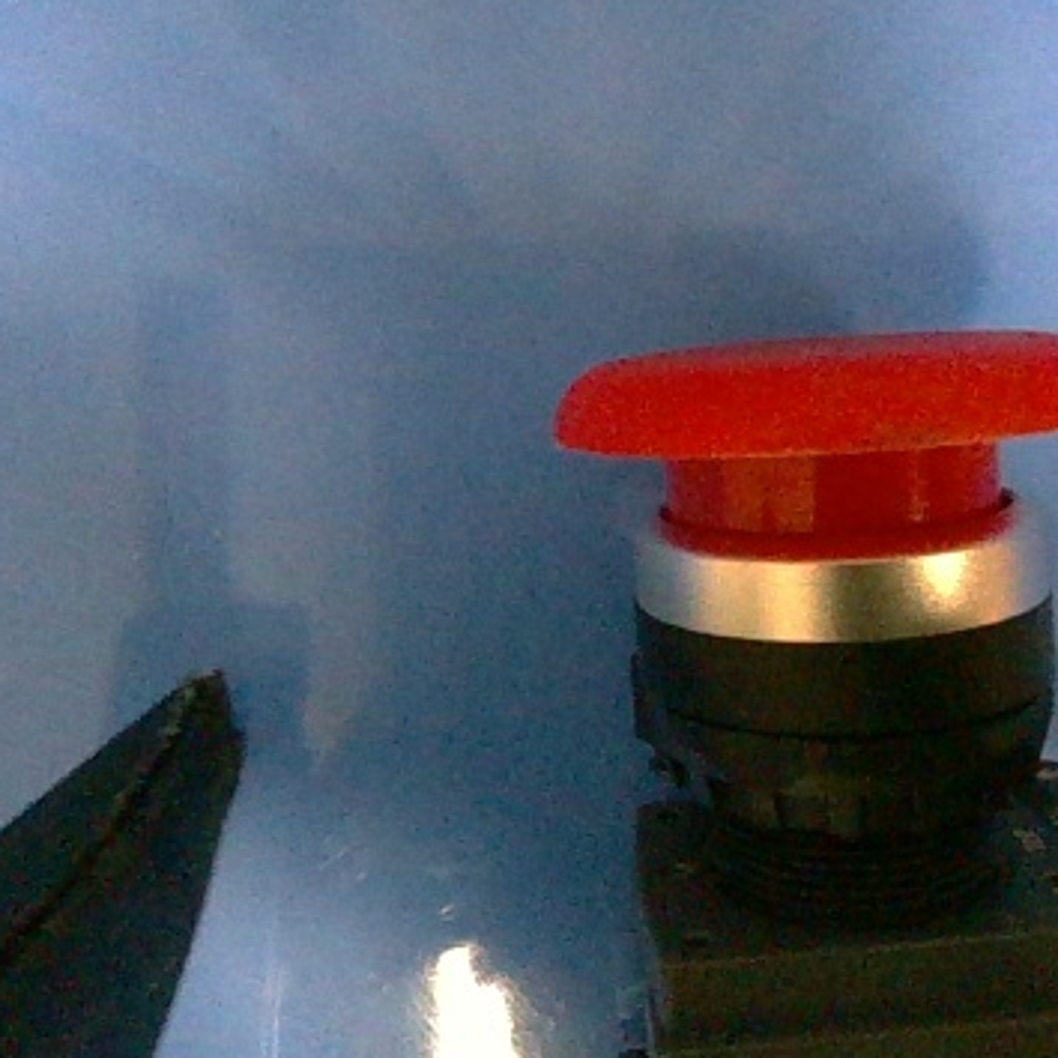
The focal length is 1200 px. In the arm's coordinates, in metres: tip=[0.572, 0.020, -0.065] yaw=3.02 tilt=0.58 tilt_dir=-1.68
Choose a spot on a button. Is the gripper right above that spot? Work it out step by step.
Button: pixel (844, 602)
Going straight down, the gripper lands at: (662, 690)
Gap right in the picture ~ 0.009 m
Gap up in the picture ~ 0.010 m
Picture right, in the arm's axes = (cos(yaw), sin(yaw)) = (cos(3.02), sin(3.02)) = (-0.993, 0.121)
Picture up, in the arm's axes = (-sin(yaw), cos(yaw)) = (-0.121, -0.993)
Move = gap right * picture right + gap up * picture up = 0.009 * (-0.993, 0.121) + 0.010 * (-0.121, -0.993) = (-0.010, -0.009) m
New position = tip + move = (0.572, 0.020) + (-0.010, -0.009) = (0.562, 0.011) m
Distance to move = sqrt((-0.010)**2 + (-0.009)**2) = 0.013 m
Lined up (within 0.02 m)? 0.013 < 0.02, so yes
